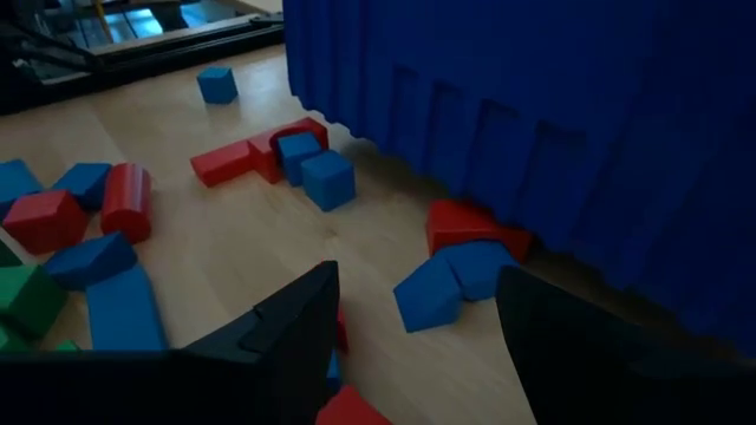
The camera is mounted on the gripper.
Going from the green block @ (32, 299) to the long blue block @ (90, 261) in camera left/right, up/down and forward/back terms: 0.017 metres to the right, 0.018 metres up and 0.018 metres forward.
On the horizontal axis of the image, the gripper is positioned relative to the red arch block @ (124, 218) on the right.
The red arch block @ (124, 218) is the target; the vertical direction the green block @ (32, 299) needs to travel in the image is up.
